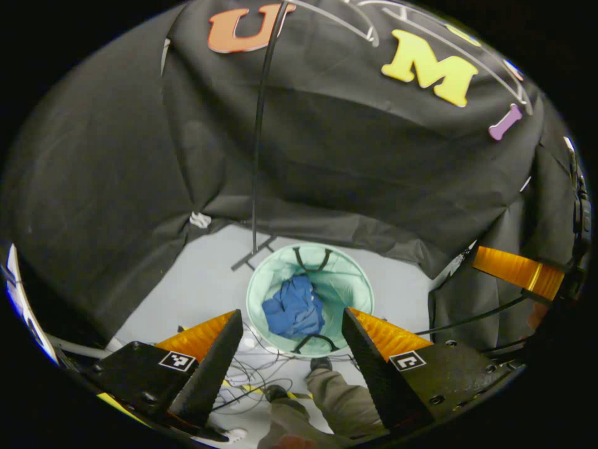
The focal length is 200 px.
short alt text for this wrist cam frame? Gripper above a hamper holding blue cloth
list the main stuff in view hamper, blue cloth, gripper fingers, black curtain, colored letters, cables, person's legs
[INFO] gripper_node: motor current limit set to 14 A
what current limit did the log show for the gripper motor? The gripper motor current limit was set to 14 A.
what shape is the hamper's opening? The hamper's opening is round.
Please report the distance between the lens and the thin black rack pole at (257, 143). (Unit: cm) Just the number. 51.3
